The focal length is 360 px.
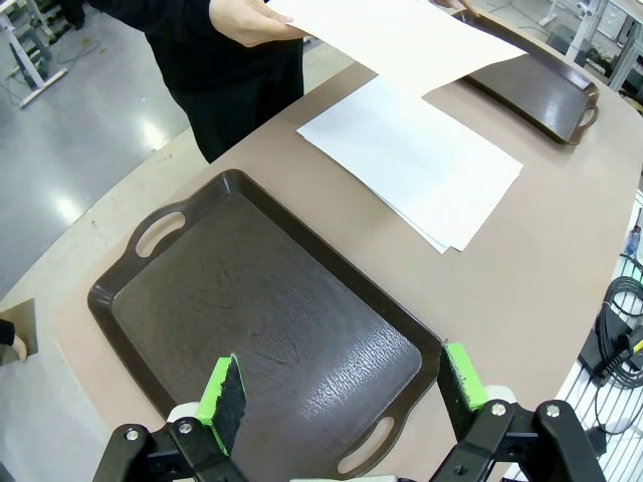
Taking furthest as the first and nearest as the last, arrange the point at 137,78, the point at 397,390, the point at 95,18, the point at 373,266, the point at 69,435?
the point at 95,18
the point at 137,78
the point at 69,435
the point at 373,266
the point at 397,390

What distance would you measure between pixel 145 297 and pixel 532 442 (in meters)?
0.470

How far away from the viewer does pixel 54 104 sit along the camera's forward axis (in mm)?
2061

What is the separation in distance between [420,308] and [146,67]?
2533 millimetres

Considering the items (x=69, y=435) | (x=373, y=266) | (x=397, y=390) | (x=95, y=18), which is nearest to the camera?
(x=397, y=390)

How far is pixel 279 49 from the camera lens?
2.219 feet

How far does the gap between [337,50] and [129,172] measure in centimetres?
145.6

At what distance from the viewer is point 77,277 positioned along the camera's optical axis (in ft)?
4.736

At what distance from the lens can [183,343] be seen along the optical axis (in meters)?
0.417

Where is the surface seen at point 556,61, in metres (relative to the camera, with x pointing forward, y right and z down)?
(0.638, 0.549, -0.429)

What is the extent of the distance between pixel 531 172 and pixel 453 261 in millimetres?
234

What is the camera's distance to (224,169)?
1.763 ft

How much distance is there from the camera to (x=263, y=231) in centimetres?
48.1

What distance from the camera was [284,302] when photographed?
43.8 centimetres

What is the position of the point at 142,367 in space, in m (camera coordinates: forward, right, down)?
(0.401, -0.225, 0.153)

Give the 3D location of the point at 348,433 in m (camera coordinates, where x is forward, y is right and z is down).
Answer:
(0.369, 0.031, 0.211)

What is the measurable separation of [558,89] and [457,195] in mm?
424

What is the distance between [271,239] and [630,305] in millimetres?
745

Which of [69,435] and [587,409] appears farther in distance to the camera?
[69,435]

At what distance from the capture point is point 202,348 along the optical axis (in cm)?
41.4

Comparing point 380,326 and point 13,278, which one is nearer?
point 380,326

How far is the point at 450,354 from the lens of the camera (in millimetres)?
120
